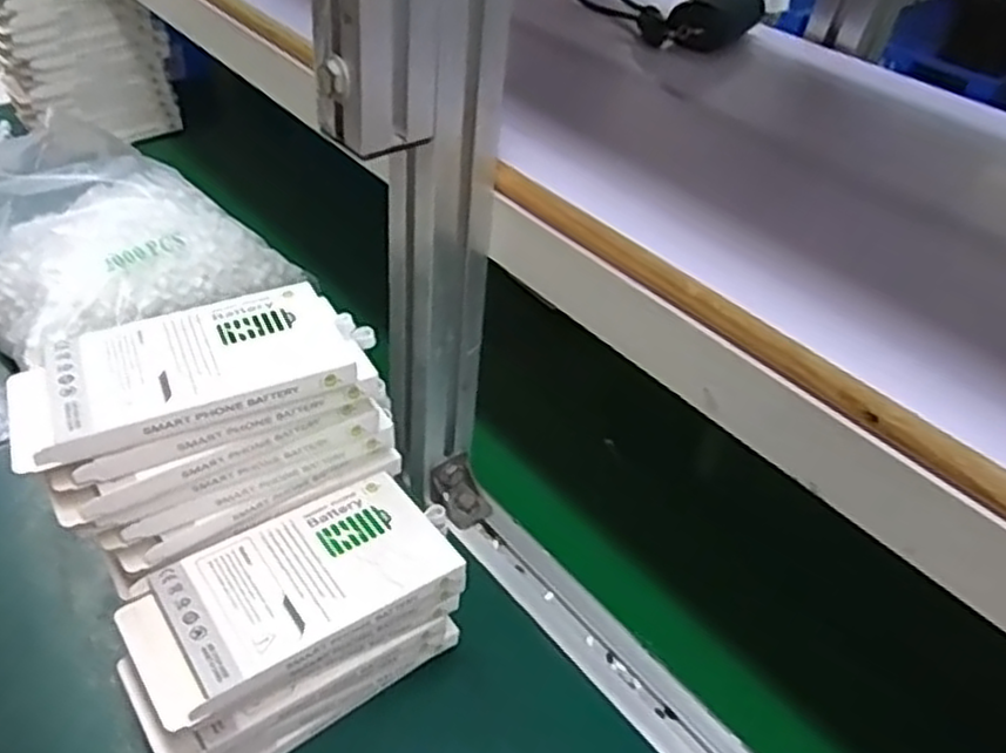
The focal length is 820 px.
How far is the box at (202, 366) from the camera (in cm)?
38.8
